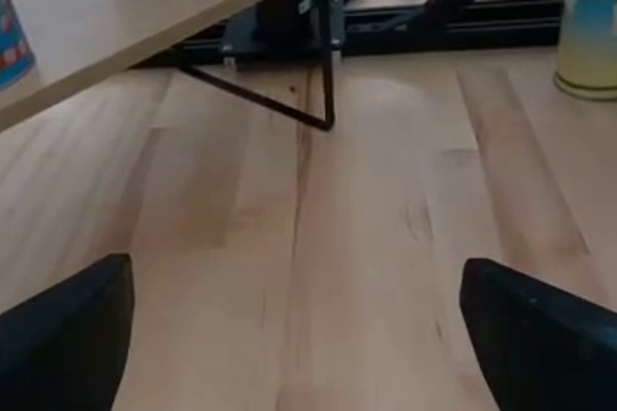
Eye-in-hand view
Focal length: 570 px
- What is the remaining forward travel for the fingers to reach the yellow-labelled can at pixel (x=607, y=27) in cm? No need to be exact. Just the number.
= 36
- lateral delta fingertips to the yellow-labelled can at pixel (x=607, y=27)
In cm, please. No need to be exact.
= right by 26
